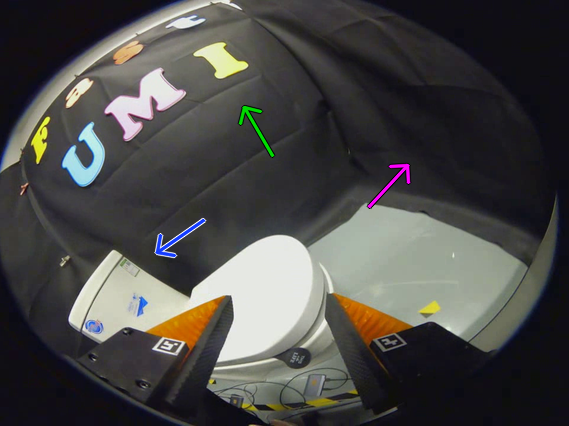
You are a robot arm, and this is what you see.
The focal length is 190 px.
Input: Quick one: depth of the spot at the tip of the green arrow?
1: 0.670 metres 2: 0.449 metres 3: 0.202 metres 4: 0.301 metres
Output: 1
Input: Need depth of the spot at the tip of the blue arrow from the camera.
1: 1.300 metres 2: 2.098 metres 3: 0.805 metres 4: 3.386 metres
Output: 3
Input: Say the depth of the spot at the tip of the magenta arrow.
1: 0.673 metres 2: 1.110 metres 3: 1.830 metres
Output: 1
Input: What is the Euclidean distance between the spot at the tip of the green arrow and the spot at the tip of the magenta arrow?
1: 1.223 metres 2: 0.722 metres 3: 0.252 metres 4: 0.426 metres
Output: 2
